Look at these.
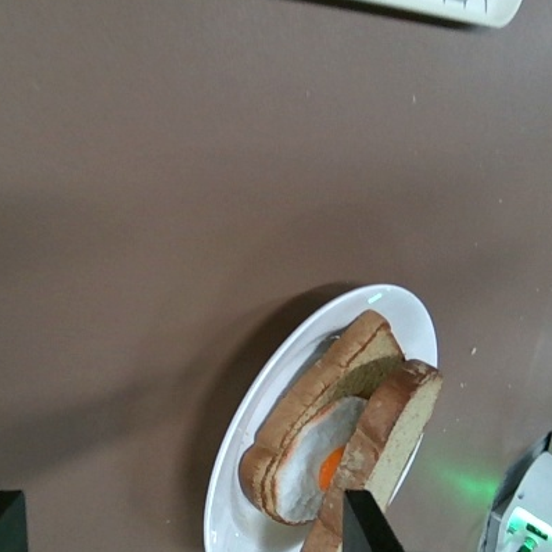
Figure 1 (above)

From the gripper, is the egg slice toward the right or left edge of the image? Right
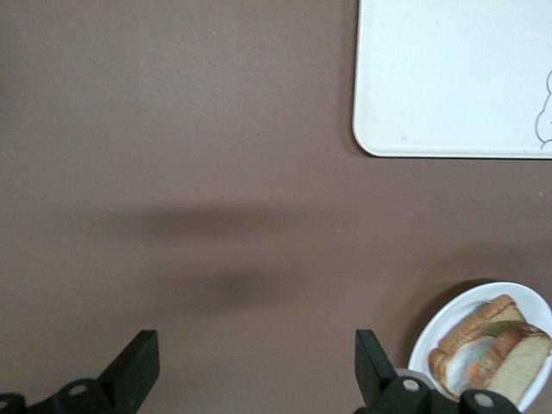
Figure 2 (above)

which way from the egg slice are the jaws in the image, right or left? Left
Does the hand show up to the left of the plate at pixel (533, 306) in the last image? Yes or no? Yes
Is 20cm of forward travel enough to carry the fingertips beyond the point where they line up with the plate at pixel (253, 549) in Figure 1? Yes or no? Yes
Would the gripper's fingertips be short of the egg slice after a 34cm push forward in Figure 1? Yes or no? No
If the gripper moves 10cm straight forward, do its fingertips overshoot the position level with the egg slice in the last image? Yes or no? No
